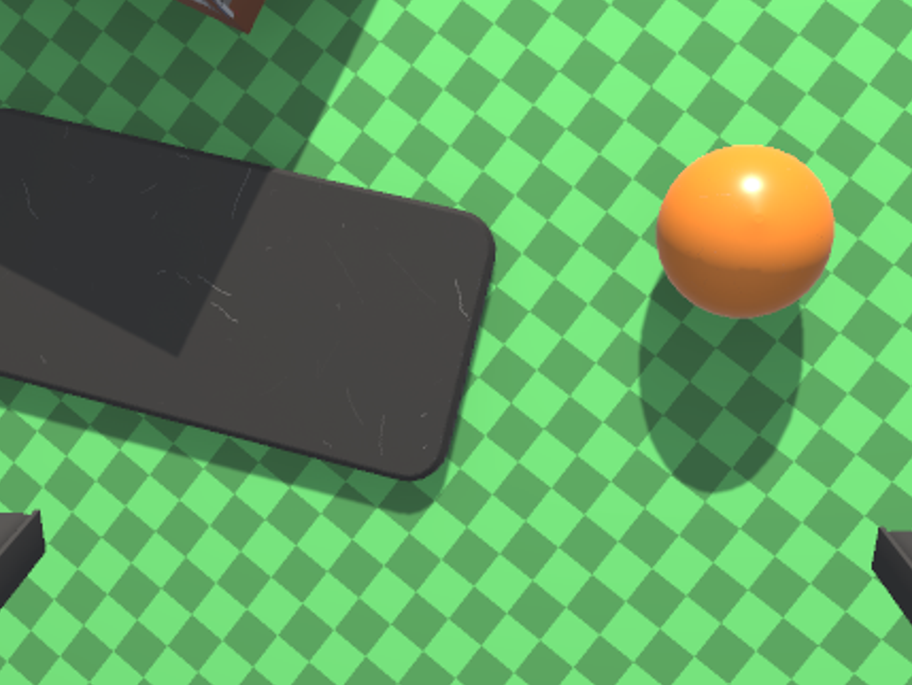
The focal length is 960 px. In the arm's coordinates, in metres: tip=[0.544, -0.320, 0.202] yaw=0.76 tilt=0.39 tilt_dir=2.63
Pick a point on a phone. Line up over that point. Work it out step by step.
Phone: pixel (211, 292)
Where the gripper would land: (533, 443)
Error right in the picture ≈ -0.090 m
Error up in the picture ≈ 0.040 m
Picture right, in the arm's axes = (cos(yaw), sin(yaw)) = (cos(0.76), sin(0.76)) = (0.725, 0.689)
Picture up, in the arm's axes = (-sin(yaw), cos(yaw)) = (-0.689, 0.725)
Move = error right * picture right + error up * picture up = -0.090 * (0.725, 0.689) + 0.040 * (-0.689, 0.725) = (-0.093, -0.033) m
Target = tip + move = (0.544, -0.320) + (-0.093, -0.033) = (0.451, -0.353) m
Distance to move = sqrt((-0.093)^2 + (-0.033)^2) = 0.099 m
Lined up before the move (within 0.02 m)? 0.099 >= 0.02, so no
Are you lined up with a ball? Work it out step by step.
Ball: pixel (745, 230)
Where the gripper would land: (533, 443)
Error right in the picture ≈ 0.049 m
Error up in the picture ≈ 0.053 m
Picture right, in the arm's axes = (cos(yaw), sin(yaw)) = (cos(0.76), sin(0.76)) = (0.725, 0.689)
Picture up, in the arm's axes = (-sin(yaw), cos(yaw)) = (-0.689, 0.725)
Move = error right * picture right + error up * picture up = 0.049 * (0.725, 0.689) + 0.053 * (-0.689, 0.725) = (-0.001, 0.072) m
Target = tip + move = (0.544, -0.320) + (-0.001, 0.072) = (0.543, -0.248) m
Distance to move = sqrt((-0.001)^2 + 0.072^2) = 0.072 m
Lined up (within 0.02 m)? 0.072 >= 0.02, so no
